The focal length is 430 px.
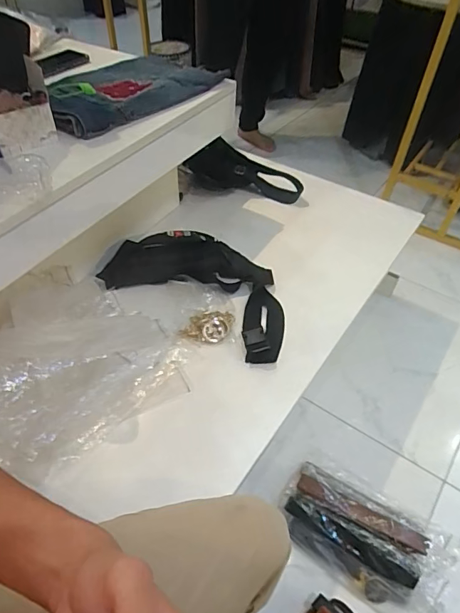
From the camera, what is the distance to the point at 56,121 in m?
0.76

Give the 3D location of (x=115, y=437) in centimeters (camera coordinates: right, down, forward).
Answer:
(-19.0, 21.6, 68.6)

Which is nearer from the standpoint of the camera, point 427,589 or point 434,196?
point 427,589

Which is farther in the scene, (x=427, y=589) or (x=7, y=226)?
(x=427, y=589)

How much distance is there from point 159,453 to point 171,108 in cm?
64.2

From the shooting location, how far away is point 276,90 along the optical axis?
85.51 inches

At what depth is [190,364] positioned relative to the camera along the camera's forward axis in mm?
791

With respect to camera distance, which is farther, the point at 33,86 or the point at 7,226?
the point at 33,86

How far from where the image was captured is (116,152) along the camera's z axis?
0.75m

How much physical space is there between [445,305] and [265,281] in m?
0.72

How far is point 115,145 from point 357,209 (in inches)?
26.52

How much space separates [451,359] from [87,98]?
111.4 centimetres

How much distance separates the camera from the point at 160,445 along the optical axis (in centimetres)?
68.9

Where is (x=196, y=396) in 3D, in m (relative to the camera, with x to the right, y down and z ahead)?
(-0.060, 0.162, 0.751)

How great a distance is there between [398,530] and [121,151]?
877 millimetres

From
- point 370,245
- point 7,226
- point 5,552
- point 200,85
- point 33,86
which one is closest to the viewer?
point 5,552

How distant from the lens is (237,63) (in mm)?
1863

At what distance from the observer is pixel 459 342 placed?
1.26 metres

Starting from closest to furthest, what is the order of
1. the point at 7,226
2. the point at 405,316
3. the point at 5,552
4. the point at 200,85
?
the point at 5,552
the point at 7,226
the point at 200,85
the point at 405,316

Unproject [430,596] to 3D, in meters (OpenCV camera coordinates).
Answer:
(0.367, 0.536, 0.780)

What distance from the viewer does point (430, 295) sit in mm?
1378

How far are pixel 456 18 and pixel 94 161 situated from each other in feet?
4.14

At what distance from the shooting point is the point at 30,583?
267mm
